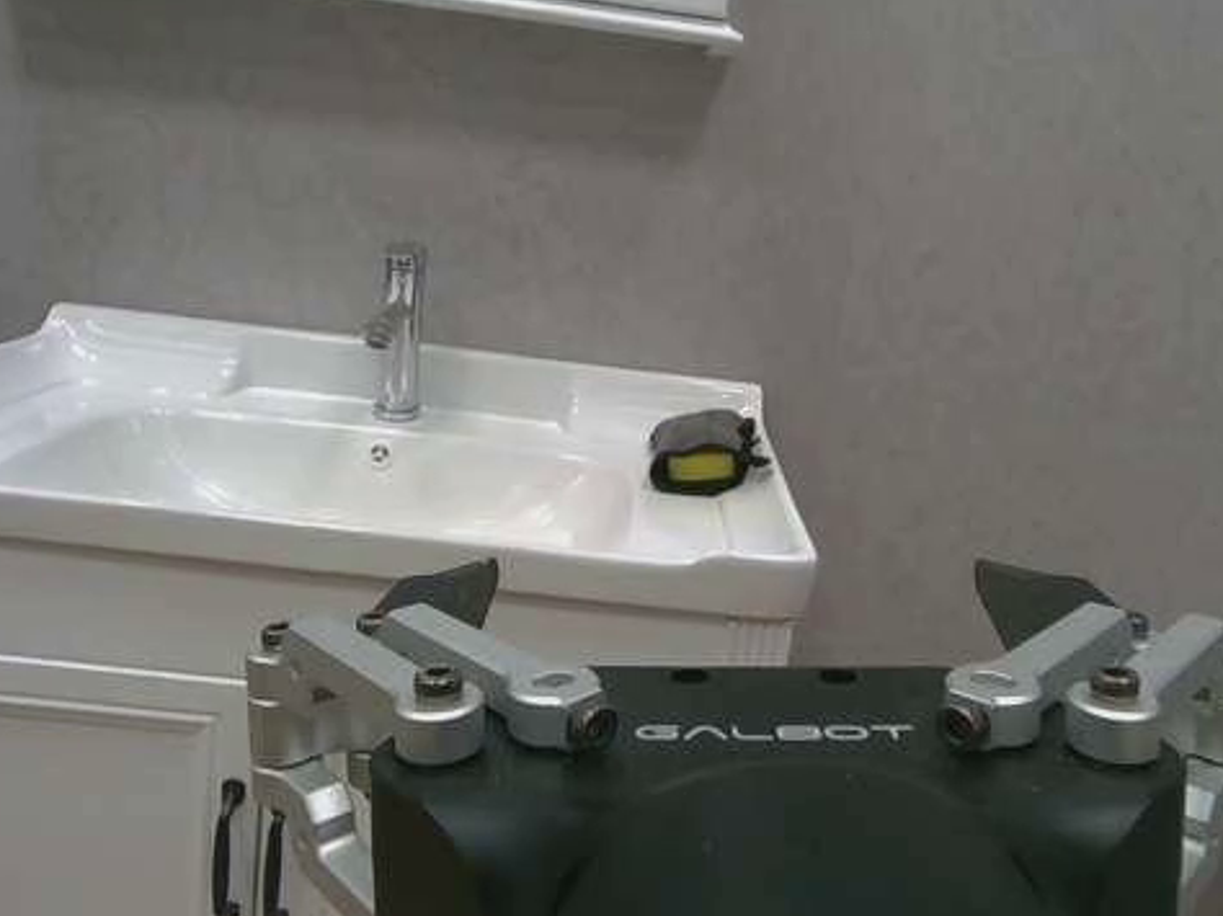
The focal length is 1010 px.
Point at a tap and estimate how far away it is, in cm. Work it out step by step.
Location: (396, 326)
Edges: (388, 419), (396, 243)
Span in the image = sqrt((396 - 388)**2 + (419 - 243)**2) = 176 px
True span ~ 16.6 cm
Distance from the camera = focal length * true span / span in the image = 1010 * 16.6 / 176 = 95.3 cm
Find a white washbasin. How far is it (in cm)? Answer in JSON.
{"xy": [114, 429], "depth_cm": 88.3}
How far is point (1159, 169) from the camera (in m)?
0.947
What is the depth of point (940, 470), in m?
1.023
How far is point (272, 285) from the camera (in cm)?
96.3
